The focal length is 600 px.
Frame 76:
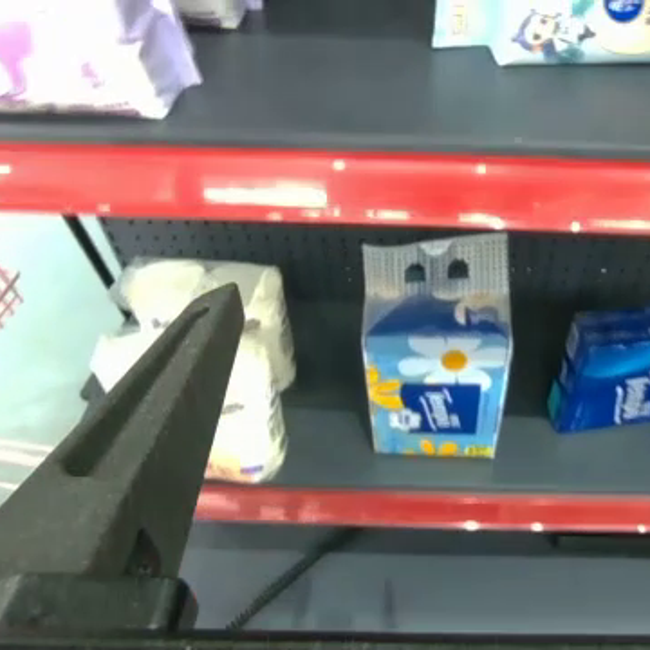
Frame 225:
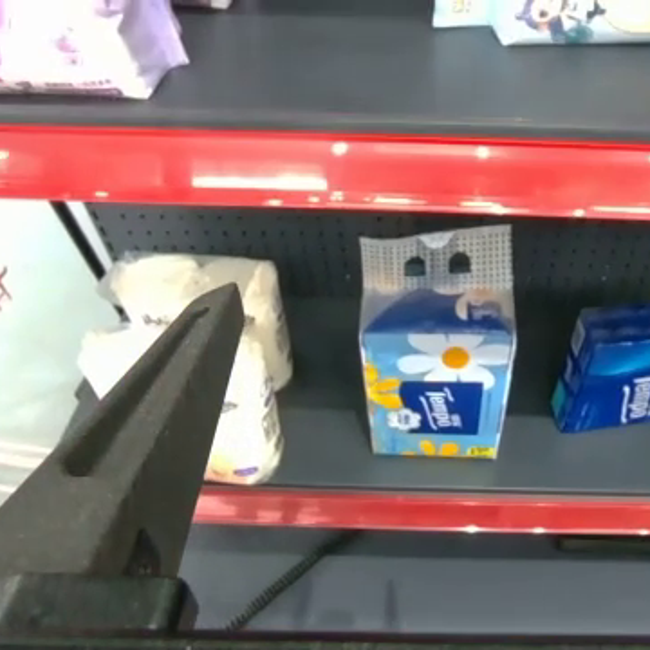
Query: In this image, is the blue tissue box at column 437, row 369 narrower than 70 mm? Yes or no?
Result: No.
